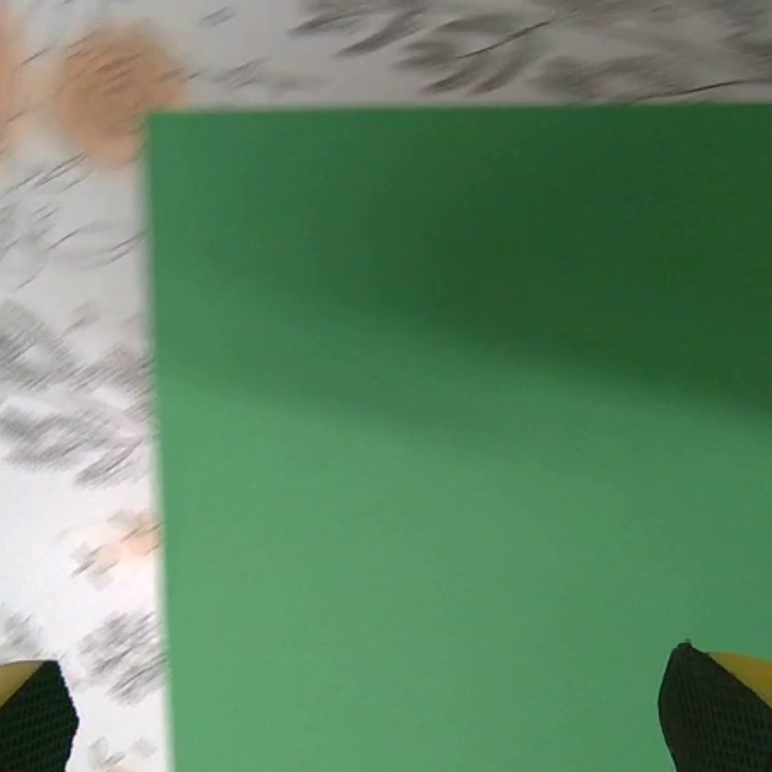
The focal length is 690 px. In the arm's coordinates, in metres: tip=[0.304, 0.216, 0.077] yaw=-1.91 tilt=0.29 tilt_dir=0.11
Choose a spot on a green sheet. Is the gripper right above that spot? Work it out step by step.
Green sheet: pixel (544, 393)
Where the gripper would land: (404, 530)
Gap right in the picture ~ 0.030 m
Gap up in the picture ~ 0.031 m
Picture right, in the arm's axes = (cos(yaw), sin(yaw)) = (cos(-1.91), sin(-1.91)) = (-0.333, -0.943)
Picture up, in the arm's axes = (-sin(yaw), cos(yaw)) = (0.943, -0.333)
Move = gap right * picture right + gap up * picture up = 0.030 * (-0.333, -0.943) + 0.031 * (0.943, -0.333) = (0.019, -0.039) m
Target = tip + move = (0.304, 0.216) + (0.019, -0.039) = (0.323, 0.177) m
Length of the move = sqrt(0.019**2 + (-0.039)**2) = 0.043 m
Lined up (within 0.02 m)? 0.043 >= 0.02, so no
